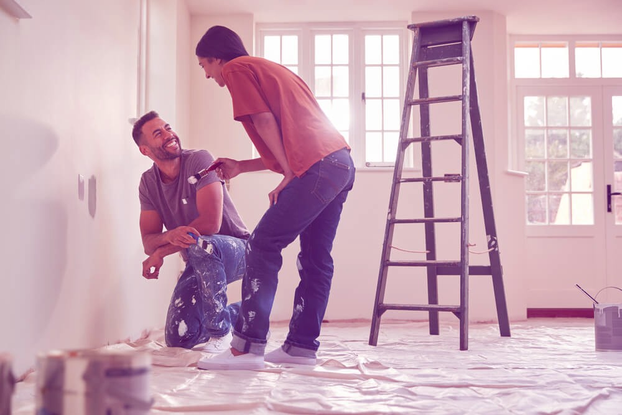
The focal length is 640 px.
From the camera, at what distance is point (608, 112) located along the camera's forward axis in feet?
18.7

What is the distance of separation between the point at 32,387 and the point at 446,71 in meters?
4.11

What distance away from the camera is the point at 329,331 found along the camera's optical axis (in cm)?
404

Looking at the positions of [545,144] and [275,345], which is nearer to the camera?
[275,345]

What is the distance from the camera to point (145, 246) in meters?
2.78

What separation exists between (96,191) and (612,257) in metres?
4.60

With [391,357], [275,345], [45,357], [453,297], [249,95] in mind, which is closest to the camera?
[45,357]

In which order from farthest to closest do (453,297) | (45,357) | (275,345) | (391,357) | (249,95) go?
(453,297) > (275,345) > (391,357) > (249,95) > (45,357)

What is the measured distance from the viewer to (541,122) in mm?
5770

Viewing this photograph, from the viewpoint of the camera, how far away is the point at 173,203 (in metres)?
2.86

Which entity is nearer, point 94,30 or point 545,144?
point 94,30

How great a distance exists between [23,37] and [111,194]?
1077mm

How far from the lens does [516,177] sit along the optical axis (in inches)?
206

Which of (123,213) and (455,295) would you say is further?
(455,295)

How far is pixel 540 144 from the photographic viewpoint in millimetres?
5773

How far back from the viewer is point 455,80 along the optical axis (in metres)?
5.13

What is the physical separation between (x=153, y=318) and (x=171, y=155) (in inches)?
52.8

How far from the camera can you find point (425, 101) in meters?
3.33

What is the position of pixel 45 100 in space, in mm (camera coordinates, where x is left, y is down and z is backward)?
(914, -368, -2189)

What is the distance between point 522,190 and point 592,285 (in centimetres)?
112

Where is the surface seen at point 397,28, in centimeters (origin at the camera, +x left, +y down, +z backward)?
(-73, -150, -536)

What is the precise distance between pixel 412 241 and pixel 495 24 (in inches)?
75.0

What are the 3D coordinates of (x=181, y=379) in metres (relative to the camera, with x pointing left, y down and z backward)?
(0.41, 0.55, -2.03)
